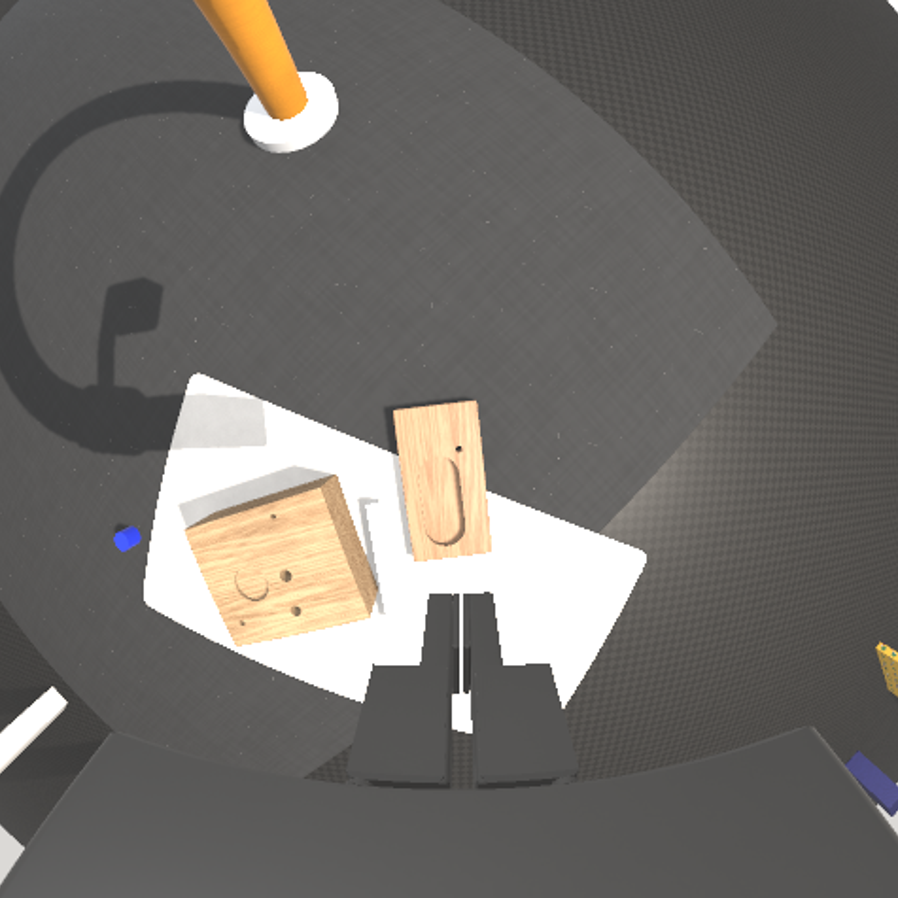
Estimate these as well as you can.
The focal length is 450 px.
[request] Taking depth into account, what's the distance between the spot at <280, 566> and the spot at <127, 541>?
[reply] Roughly 0.19 metres
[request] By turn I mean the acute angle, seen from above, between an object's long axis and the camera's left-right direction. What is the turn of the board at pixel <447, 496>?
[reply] Roughly 83 degrees
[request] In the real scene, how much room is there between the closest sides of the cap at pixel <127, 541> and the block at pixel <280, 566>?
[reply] Roughly 0.10 metres
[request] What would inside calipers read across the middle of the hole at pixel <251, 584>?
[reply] Roughly 0.03 metres
